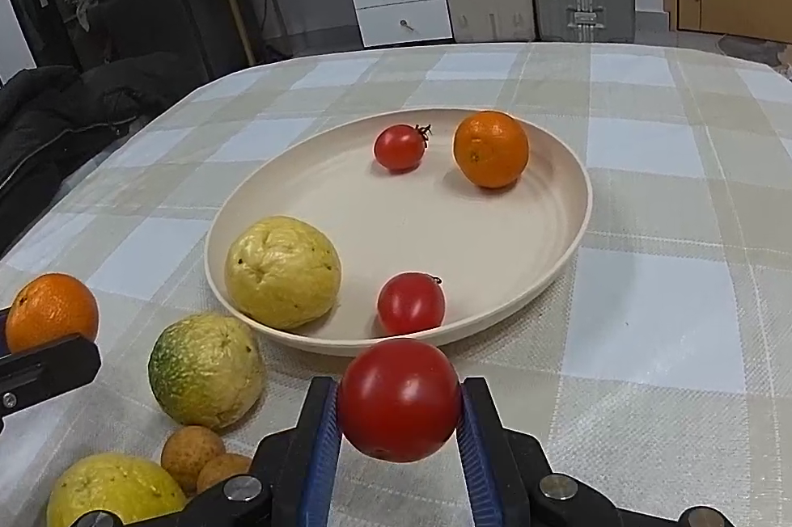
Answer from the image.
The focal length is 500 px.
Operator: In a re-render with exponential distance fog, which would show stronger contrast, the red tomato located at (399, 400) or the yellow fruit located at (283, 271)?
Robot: The red tomato.
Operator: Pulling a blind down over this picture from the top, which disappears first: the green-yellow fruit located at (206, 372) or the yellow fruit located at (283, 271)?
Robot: The yellow fruit.
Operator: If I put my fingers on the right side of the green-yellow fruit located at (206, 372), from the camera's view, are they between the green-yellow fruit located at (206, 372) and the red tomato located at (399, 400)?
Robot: Yes.
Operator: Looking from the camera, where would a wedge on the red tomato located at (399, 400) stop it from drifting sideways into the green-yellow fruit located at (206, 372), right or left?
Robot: Left.
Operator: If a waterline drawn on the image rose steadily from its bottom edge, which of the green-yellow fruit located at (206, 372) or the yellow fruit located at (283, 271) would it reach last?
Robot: The yellow fruit.
